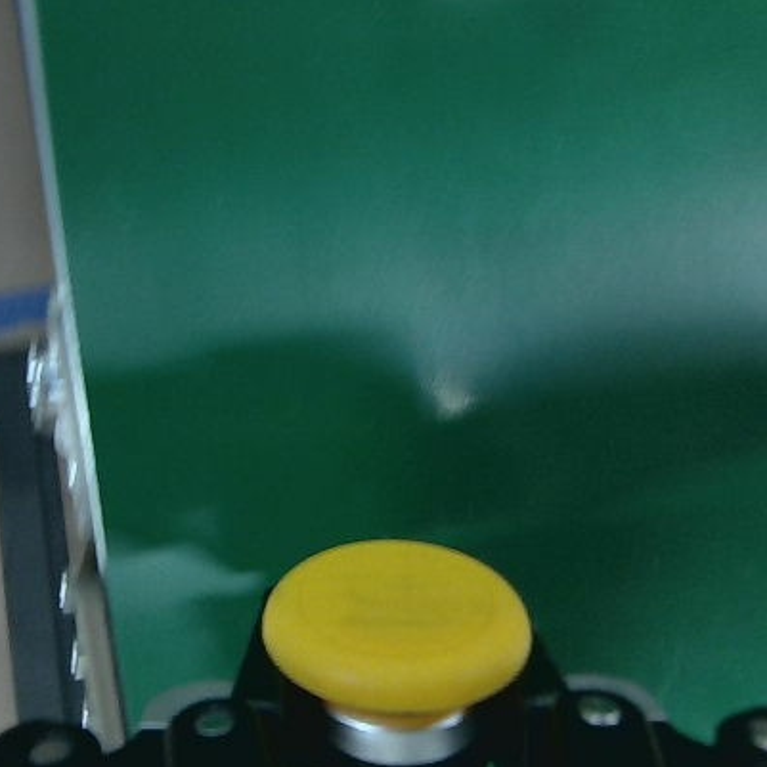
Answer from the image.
How does the arm need to move the fingertips, in the gripper frame, to reach the yellow-capped button at pixel (396,626)? A rough figure will do. Say it as you would aloud.
Answer:
Right: zero centimetres, up: one centimetre, back: two centimetres
